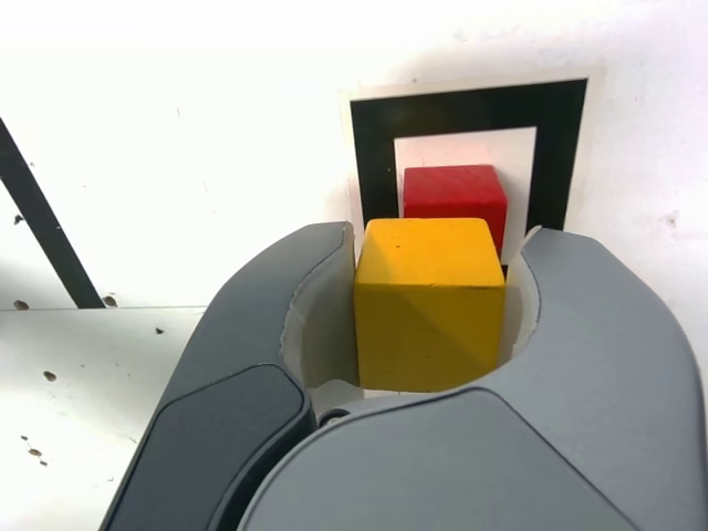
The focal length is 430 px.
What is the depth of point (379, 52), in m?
0.18
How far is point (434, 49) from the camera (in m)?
0.17
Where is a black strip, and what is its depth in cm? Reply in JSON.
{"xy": [16, 174], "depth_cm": 22.5}
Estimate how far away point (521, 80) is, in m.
0.18
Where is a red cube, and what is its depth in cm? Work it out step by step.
Pixel: (446, 190)
Endpoints: (404, 205), (506, 211)
Apparent size = √((506 − 404)² + (211 − 205)²) = 102 px
Actual size ≈ 3.9 cm
Distance = focal length × actual size ÷ apparent size = 430 × 3.9 ÷ 102 = 16.4 cm
